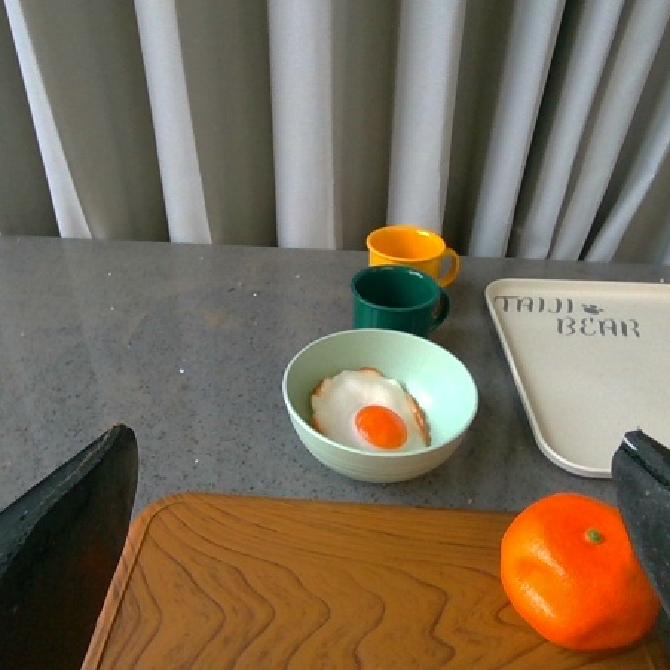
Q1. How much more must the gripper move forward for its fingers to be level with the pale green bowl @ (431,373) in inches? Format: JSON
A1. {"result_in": 11.2}

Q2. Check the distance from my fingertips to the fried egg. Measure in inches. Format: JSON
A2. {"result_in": 12.4}

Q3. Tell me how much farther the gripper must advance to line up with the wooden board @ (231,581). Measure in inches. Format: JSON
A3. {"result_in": 5.1}

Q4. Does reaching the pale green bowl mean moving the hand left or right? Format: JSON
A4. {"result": "right"}

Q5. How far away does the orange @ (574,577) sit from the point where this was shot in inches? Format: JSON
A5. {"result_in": 10.7}

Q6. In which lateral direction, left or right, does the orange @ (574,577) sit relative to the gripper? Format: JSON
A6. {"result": "right"}

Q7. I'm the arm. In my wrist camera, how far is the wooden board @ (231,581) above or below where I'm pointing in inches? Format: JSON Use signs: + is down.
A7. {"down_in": 8.4}

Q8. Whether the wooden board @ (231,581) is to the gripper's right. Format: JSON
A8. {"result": false}

